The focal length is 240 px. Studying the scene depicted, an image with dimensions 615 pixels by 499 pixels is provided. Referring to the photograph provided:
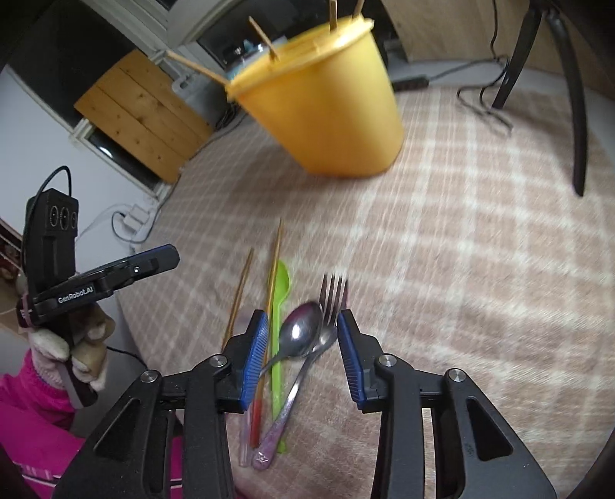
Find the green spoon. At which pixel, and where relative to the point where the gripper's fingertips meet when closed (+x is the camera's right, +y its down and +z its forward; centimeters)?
[278, 307], offset (-2.2, 0.8, 7.1)

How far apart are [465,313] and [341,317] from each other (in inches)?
3.46

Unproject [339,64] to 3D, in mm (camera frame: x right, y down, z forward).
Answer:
(24, -129, 120)

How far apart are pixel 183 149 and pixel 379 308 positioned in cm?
71.4

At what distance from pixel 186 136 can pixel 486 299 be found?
791 mm

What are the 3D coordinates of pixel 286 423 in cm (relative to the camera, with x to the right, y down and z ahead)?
(-1.3, 13.0, 14.9)

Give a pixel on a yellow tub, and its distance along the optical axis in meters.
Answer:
(323, 103), 0.151 meters

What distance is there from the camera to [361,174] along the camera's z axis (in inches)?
8.70

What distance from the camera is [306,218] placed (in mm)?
241

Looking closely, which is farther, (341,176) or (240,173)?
(240,173)

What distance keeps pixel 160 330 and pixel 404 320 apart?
1.087 feet

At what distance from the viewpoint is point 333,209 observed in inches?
8.95

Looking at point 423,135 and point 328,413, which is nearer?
point 328,413

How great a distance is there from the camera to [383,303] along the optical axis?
16.0 centimetres

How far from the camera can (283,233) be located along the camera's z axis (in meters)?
0.249

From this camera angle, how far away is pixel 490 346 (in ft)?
0.344

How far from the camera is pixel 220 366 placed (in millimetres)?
73

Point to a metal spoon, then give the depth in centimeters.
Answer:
(302,334), 16.3 centimeters

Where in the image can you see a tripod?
[577, 114]

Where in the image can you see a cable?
(484, 107)

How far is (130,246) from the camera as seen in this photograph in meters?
0.545

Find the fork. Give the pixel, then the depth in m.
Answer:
[332,303], 0.182 m

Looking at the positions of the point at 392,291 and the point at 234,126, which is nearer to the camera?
the point at 392,291
